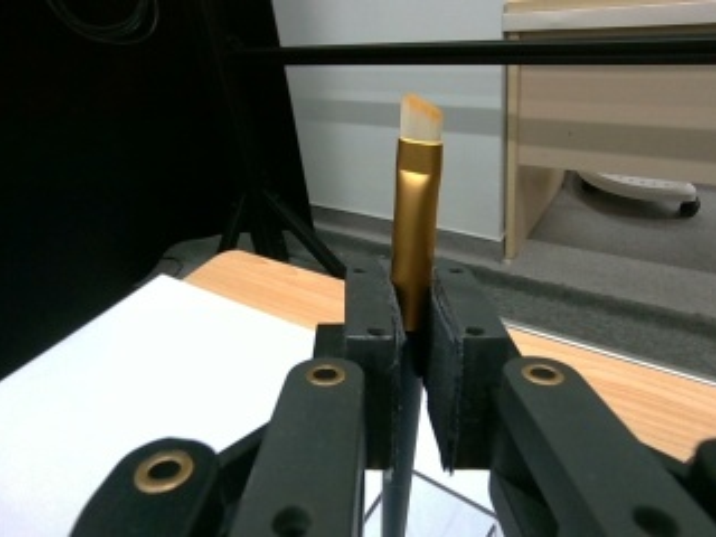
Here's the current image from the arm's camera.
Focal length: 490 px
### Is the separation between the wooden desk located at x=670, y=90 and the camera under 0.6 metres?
no

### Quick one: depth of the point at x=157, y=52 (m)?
1.19

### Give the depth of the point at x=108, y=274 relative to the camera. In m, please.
1.21

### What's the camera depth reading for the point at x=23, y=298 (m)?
1.06

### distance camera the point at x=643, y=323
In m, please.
1.20

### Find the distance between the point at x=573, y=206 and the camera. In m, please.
1.68

